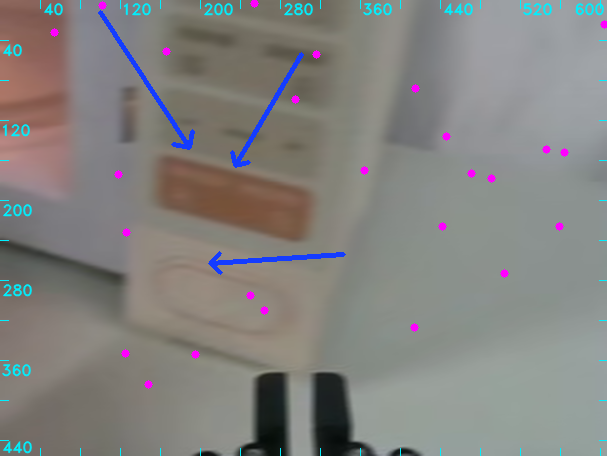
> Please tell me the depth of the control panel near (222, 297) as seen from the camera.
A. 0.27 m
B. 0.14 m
A.
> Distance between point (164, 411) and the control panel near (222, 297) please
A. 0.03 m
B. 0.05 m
B.
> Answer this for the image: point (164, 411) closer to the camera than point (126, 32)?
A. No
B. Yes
A.
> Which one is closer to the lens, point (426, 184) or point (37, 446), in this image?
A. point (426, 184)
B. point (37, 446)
B.
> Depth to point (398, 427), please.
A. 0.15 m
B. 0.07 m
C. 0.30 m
C.
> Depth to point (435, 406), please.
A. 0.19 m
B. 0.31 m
B.
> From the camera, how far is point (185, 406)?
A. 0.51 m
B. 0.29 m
B.
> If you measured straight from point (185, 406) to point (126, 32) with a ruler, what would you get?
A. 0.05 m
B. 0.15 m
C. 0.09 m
B.
